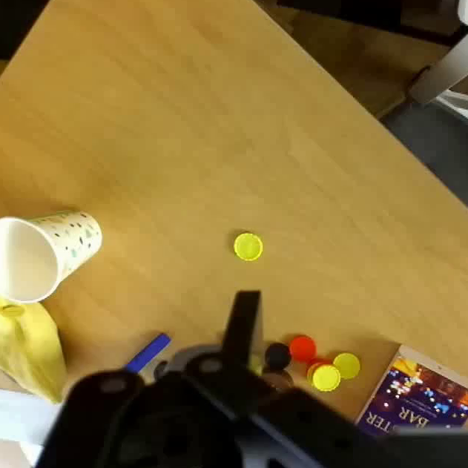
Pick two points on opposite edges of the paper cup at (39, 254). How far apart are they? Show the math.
True span ≈ 8.3 cm
Edges: (36, 218), (43, 299)
Apparent span = √((43 − 36)² + (299 − 218)²) = 81 px
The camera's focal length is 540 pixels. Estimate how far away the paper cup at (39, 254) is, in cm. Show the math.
Depth = focal length × true span ÷ apparent span = 540 × 8.3 ÷ 81 = 55.3 cm
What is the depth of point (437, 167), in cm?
82.6
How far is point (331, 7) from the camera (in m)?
1.202
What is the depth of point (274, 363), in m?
0.641
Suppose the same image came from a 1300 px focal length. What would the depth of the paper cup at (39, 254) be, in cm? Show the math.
Depth = focal length × true span ÷ apparent span = 1300 × 8.3 ÷ 81 = 133.2 cm
